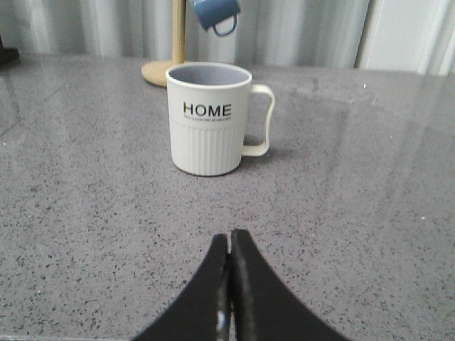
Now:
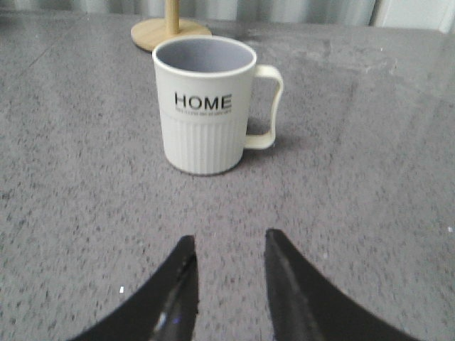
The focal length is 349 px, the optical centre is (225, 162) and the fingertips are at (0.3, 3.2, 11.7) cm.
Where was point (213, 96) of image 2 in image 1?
[216, 105]
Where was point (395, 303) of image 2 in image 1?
[373, 269]
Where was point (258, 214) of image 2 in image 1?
[254, 205]
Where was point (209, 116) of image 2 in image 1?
[212, 122]
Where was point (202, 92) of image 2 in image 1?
[207, 101]
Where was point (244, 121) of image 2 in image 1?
[242, 129]
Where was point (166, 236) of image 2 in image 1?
[174, 220]
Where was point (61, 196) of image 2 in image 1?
[82, 190]
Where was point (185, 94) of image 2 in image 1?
[192, 103]
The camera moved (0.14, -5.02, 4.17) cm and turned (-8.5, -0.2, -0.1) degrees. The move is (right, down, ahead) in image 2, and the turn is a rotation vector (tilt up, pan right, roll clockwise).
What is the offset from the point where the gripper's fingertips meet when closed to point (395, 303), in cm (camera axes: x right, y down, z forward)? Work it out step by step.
Match in image 1: (373, 269)
Lens distortion: small
Corrected for the turn = (373, 269) rotated by (8.5, 0.2, 0.1) degrees = (369, 215)
Parallax in y = 215 - 303 = -88 px
Pixels from centre = 215 - 162 = 53 px
Depth = (focal length × move down - pixels from centre × move ahead) / parallax = (349 × (-5.02) - 53 × 4.17) / (-88) = (-1751.98 - 221.01) / (-88) = -1972.99 / (-88) = 22.4 cm
Right of the camera = (x - centre x) × depth / focal length = (395 - 225) × 22.4 / 349 = 10.9 cm
Down from the camera = (y - centre y) × depth / focal length = (303 - 162) × 22.4 / 349 = 9.0 cm
From the fingertips = (right, down, depth) - fingertips = (10.9, 9.0, 22.4) - (0.3, 3.2, 11.7) = (10.6, 5.8, 10.7) cm
Between the fingers? no
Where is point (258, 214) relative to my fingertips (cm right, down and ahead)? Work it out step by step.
Match in image 1: (254, 205)
Lens distortion: small
Corrected for the turn = (254, 205) rotated by (8.5, 0.2, 0.1) degrees = (255, 153)
Parallax in y = 153 - 214 = -61 px
Pixels from centre = 153 - 162 = -9 px
Depth = (focal length × move down - pixels from centre × move ahead) / parallax = (349 × (-5.02) - (-9) × 4.17) / (-61) = (-1751.98 - (-37.53)) / (-61) = -1714.45 / (-61) = 28.1 cm
Right of the camera = (x - centre x) × depth / focal length = (258 - 225) × 28.1 / 349 = 2.7 cm
Down from the camera = (y - centre y) × depth / focal length = (214 - 162) × 28.1 / 349 = 4.2 cm
From the fingertips = (right, down, depth) - fingertips = (2.7, 4.2, 28.1) - (0.3, 3.2, 11.7) = (2.4, 1.0, 16.4) cm
Between the fingers? no
